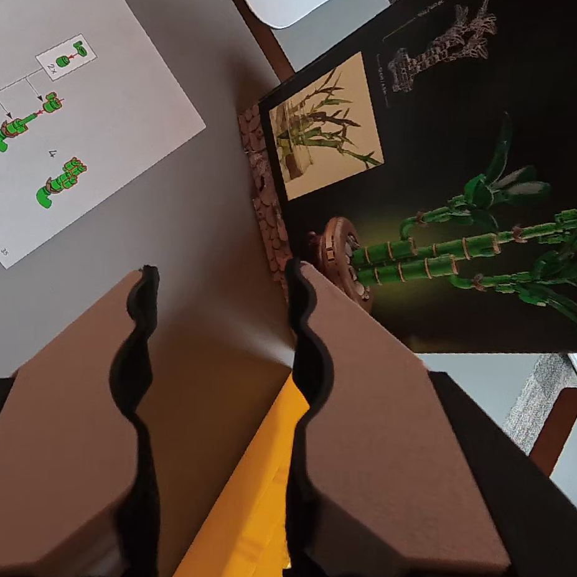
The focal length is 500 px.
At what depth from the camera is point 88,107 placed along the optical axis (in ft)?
1.027

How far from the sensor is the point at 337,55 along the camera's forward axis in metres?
0.311

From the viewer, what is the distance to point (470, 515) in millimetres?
71

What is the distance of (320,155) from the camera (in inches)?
13.17

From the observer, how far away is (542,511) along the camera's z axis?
7.2 centimetres

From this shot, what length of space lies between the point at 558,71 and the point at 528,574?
8.86 inches

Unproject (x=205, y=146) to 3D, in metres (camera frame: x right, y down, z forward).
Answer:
(-0.064, -0.102, 0.367)

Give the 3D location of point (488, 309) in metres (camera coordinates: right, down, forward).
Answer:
(0.102, 0.013, 0.279)

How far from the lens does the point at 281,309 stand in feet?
1.299

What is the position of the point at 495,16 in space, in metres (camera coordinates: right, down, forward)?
(0.089, -0.120, 0.245)

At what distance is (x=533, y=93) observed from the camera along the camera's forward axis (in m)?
0.241

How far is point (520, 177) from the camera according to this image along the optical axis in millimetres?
253

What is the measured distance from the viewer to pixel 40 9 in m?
0.299
